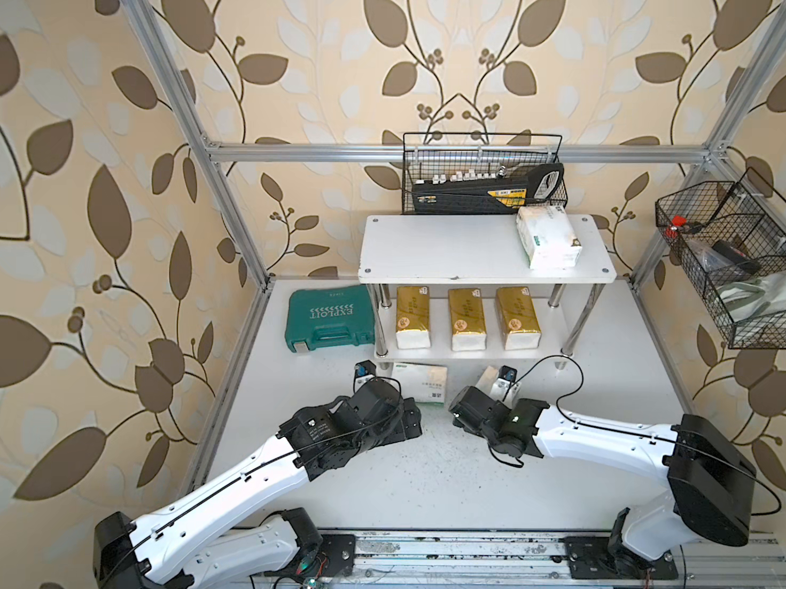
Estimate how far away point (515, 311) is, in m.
0.969
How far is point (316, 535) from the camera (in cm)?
67.0
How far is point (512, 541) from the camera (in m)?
0.781
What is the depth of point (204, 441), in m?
0.956
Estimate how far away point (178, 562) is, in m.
0.415
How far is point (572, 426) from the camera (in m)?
0.547
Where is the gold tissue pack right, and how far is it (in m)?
(520, 327), 0.933 m
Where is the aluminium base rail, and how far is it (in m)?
(391, 571), 0.740 m
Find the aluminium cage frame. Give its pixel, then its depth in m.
(224, 160), 0.966 m
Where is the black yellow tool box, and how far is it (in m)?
(499, 190), 0.827 m
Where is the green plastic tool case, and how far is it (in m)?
(332, 316), 1.070 m
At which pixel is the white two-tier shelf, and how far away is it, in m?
(443, 253), 0.796 m
